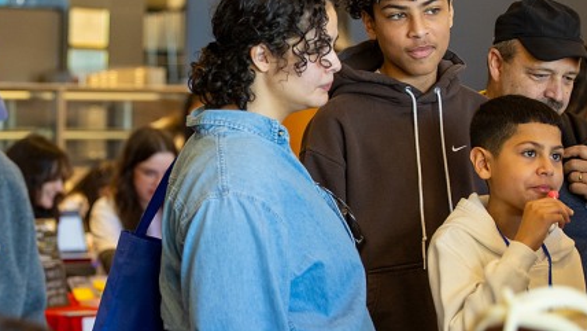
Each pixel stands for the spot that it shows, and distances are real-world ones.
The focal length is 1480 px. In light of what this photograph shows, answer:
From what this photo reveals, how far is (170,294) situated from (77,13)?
9739 mm

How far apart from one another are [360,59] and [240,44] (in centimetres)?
76

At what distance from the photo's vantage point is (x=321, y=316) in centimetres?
269

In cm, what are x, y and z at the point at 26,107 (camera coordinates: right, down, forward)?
(-183, -40, 1010)

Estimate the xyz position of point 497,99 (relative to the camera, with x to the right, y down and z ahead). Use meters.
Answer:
(0.42, -0.14, 3.13)

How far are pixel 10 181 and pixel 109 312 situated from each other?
630 mm

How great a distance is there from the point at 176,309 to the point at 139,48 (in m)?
10.3

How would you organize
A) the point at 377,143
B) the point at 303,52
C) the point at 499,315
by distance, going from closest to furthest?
the point at 499,315 < the point at 303,52 < the point at 377,143

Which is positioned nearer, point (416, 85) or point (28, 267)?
point (28, 267)

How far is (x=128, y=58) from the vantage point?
12698 mm

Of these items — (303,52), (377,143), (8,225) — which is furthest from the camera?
(377,143)

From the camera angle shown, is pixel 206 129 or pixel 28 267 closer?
pixel 28 267

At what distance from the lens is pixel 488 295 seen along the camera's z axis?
279 cm

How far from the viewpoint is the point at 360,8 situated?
3348mm

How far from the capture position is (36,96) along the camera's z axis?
10087 mm

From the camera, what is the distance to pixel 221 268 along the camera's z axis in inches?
100

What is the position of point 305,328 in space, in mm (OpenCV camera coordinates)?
(21, 295, 2672)

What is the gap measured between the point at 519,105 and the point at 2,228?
4.16 ft

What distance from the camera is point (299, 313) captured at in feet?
8.80

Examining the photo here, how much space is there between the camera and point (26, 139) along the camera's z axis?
586 centimetres

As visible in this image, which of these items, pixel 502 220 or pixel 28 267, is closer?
pixel 28 267

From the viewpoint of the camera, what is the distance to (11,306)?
2243mm

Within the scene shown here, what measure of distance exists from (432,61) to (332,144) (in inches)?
11.7
